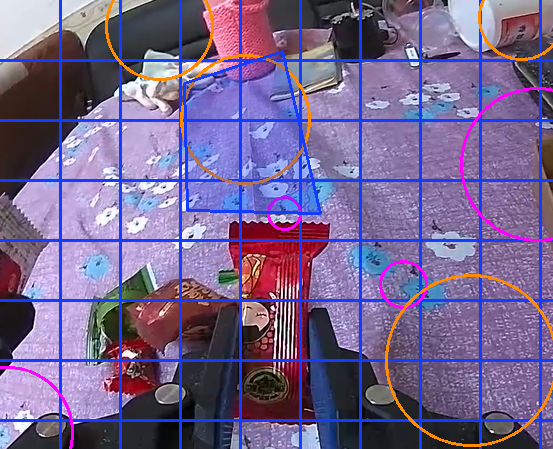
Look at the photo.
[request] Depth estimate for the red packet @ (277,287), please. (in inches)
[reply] 4.7 in
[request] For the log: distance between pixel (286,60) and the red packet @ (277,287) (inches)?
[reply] 16.9 in
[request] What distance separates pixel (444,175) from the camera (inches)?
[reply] 9.7 in
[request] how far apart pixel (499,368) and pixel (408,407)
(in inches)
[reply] 4.2 in
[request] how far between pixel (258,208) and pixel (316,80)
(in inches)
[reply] 8.2 in
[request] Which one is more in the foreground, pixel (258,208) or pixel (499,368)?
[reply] Pixel (499,368)
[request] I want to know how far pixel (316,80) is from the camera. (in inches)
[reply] 16.2 in
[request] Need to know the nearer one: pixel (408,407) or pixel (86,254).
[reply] Pixel (408,407)
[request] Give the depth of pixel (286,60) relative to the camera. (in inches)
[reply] 18.9 in
